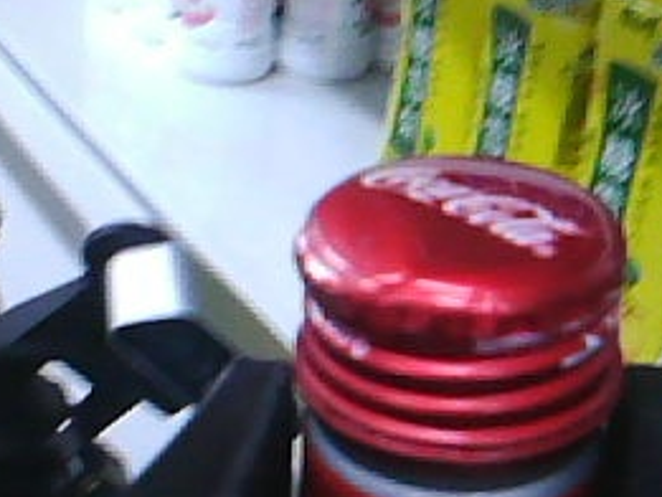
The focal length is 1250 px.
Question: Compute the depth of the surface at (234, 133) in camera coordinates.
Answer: 679 mm

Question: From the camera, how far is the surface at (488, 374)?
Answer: 93 mm

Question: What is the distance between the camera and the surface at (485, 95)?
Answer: 501 mm

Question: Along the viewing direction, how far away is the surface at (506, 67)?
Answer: 486 mm

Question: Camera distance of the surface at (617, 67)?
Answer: 432 mm

